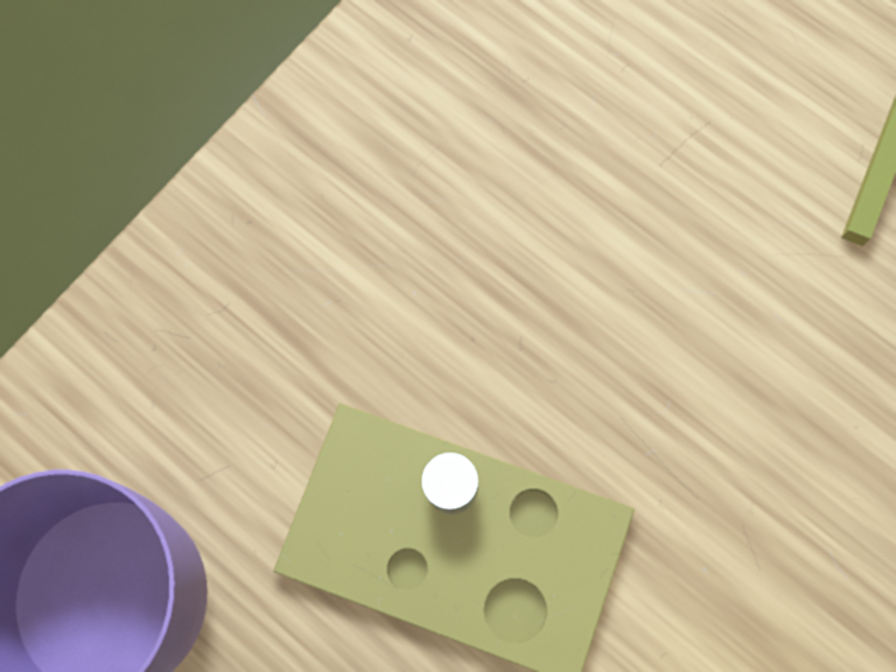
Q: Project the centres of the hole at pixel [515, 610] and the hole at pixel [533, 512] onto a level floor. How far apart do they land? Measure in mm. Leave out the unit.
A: 34
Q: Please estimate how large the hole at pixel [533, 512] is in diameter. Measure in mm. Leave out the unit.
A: 17
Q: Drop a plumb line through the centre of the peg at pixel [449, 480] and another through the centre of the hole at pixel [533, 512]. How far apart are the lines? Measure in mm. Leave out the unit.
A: 30
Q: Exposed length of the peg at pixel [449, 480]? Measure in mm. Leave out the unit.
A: 22
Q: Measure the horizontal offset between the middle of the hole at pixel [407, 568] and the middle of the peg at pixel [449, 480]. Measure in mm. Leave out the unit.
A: 32
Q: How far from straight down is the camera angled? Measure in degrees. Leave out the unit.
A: 14
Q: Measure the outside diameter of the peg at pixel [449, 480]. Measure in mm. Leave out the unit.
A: 18
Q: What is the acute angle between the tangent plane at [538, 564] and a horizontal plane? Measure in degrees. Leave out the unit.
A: 0
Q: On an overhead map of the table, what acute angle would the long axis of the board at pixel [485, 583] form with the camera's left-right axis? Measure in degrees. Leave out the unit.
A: 20
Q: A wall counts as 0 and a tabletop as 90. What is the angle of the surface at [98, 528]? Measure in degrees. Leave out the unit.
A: 90
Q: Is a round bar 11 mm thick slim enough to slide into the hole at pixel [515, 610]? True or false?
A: True.
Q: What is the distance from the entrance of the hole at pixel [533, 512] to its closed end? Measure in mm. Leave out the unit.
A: 6
